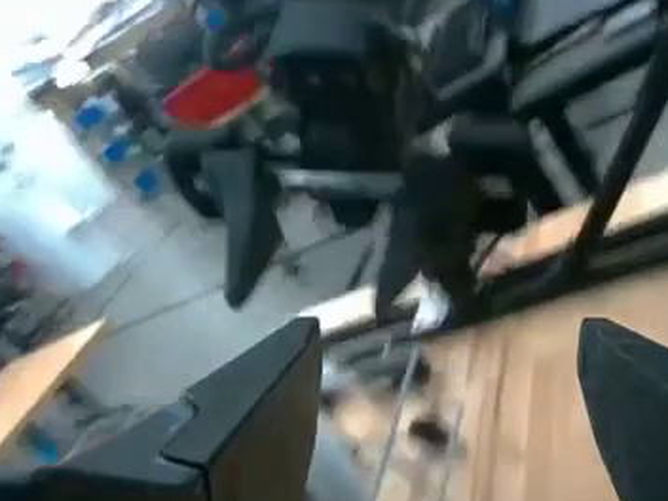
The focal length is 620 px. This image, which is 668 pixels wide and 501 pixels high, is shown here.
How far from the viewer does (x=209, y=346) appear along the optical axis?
370.3cm

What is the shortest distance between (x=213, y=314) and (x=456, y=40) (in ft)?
10.37

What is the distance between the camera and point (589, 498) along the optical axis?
19.84 inches

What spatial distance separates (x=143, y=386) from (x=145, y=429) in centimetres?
398.8

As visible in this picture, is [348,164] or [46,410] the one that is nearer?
[348,164]

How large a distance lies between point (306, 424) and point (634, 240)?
0.68 metres

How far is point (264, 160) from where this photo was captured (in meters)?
0.33

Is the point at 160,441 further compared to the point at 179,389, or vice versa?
the point at 179,389

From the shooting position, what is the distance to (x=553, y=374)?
0.63 metres

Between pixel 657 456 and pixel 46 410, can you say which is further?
pixel 46 410

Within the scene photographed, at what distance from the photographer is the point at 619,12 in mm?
1061

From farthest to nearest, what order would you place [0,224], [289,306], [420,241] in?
[0,224], [289,306], [420,241]

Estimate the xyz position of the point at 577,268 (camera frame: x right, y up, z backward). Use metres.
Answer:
(0.275, -0.020, -0.668)

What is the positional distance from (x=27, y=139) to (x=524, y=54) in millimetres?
4898

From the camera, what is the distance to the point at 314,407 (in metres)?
0.10

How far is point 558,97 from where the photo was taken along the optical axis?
3.439ft

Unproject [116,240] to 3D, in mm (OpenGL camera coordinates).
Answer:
(-1840, 93, -5474)

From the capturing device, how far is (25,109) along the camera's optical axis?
507.0cm

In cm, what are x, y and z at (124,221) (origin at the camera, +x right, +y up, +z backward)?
(-178.9, 25.7, -550.7)

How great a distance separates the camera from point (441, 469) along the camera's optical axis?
637mm

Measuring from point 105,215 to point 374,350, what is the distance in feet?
16.41

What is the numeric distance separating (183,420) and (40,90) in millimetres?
5499

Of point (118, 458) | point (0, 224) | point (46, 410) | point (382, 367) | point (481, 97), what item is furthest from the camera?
point (0, 224)
